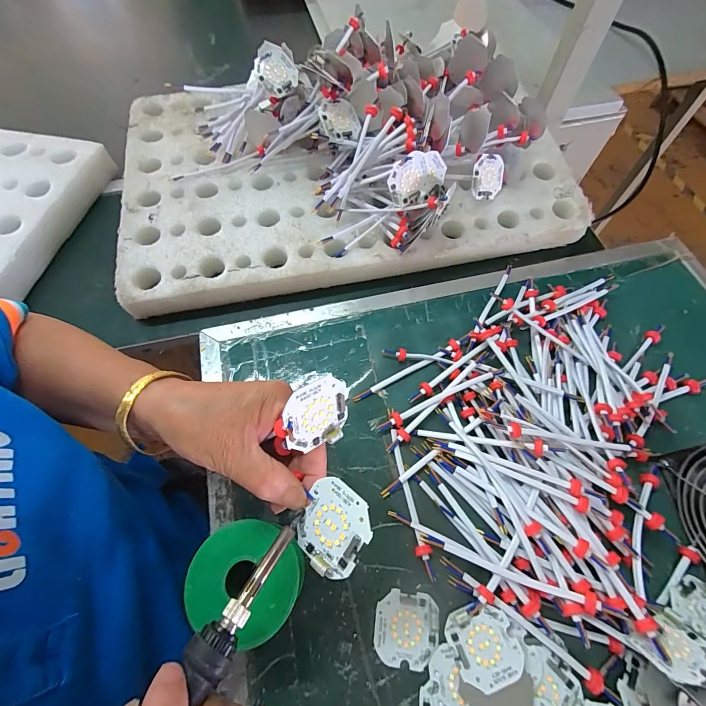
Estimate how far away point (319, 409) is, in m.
0.213
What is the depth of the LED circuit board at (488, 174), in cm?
41.2
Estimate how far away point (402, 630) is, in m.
0.260
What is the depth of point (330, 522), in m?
0.203
